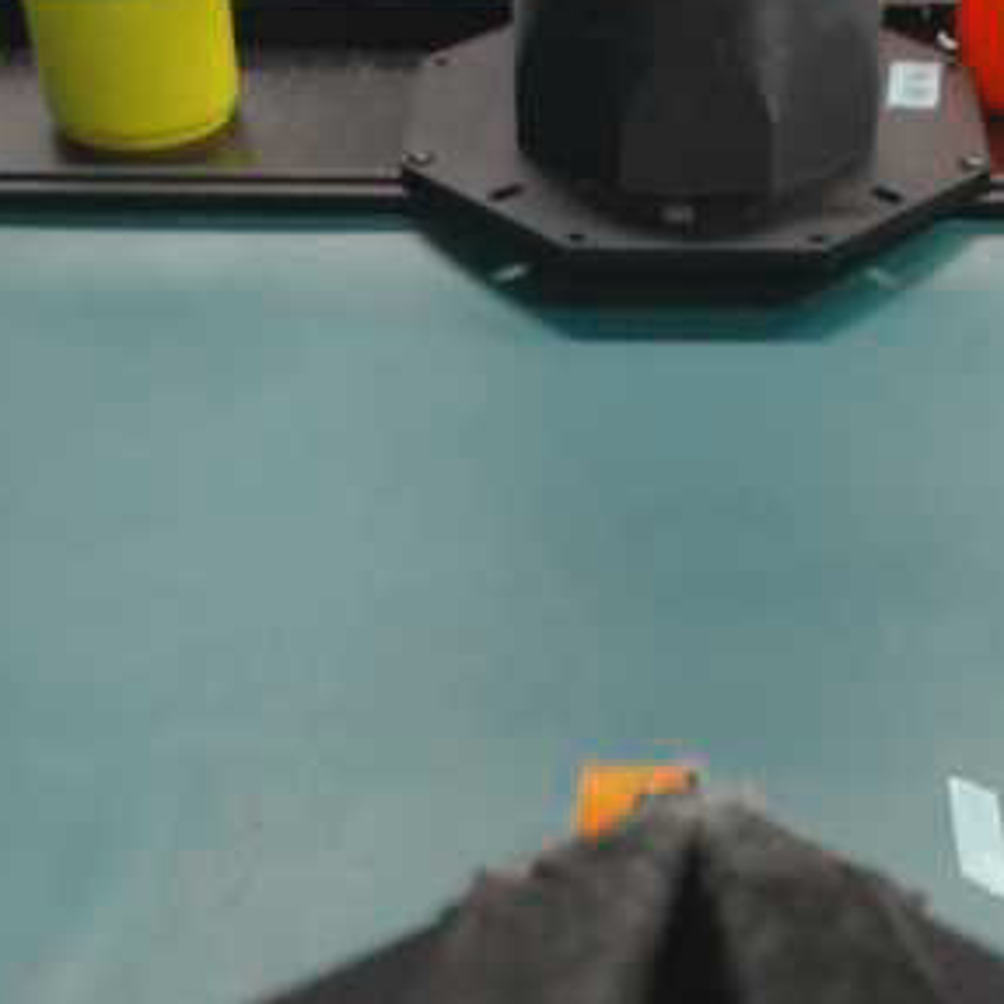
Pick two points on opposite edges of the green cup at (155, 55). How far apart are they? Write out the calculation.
True size ≈ 7.6 cm
Endpoints: (33, 55), (236, 55)
Size in pixels = 236 - 33 = 203 px
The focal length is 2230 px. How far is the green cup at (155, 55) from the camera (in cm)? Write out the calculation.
Depth = focal length * true size / size in pixels = 2230 * 7.6 / 203 = 83.5 cm
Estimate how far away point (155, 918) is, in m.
0.530
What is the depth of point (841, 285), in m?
0.790
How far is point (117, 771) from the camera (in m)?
0.572
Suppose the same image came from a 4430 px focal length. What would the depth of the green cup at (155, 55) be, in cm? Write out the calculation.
Depth = focal length * true size / size in pixels = 4430 * 7.6 / 203 = 165.9 cm
